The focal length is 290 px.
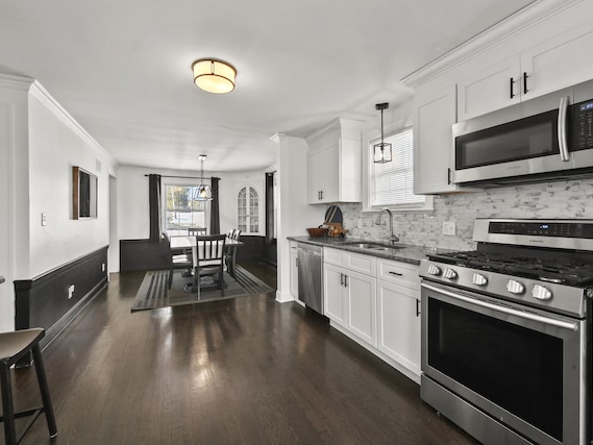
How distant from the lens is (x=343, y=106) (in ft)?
10.2

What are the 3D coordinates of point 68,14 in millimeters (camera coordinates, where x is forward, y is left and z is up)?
(1655, 1325, 1210)

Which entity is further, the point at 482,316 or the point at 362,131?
the point at 362,131

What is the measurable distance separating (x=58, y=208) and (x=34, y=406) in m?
2.02

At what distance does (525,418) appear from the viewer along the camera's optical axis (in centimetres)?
137

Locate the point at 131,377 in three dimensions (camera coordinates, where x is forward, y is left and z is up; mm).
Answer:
(2205, 1272, -1200)

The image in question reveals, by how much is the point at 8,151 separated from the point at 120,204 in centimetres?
445

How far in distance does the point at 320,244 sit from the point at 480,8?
2.34m

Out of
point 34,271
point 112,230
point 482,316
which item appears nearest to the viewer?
point 482,316

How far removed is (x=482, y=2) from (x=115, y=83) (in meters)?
2.78

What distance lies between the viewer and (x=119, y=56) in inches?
82.4

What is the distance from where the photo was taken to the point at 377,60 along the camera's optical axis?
2.21 m

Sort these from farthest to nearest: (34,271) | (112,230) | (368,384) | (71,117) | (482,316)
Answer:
(112,230)
(71,117)
(34,271)
(368,384)
(482,316)

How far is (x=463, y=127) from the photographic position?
2025 millimetres

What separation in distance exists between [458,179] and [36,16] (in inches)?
112

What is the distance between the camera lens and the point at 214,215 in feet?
24.2

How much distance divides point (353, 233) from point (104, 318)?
328cm

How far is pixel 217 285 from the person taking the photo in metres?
4.99

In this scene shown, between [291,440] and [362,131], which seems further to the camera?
[362,131]

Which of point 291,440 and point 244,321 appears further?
point 244,321

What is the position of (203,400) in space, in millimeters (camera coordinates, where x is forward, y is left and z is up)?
(1933, 627, -1204)

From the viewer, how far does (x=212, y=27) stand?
1798mm

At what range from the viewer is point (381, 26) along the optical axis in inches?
71.4
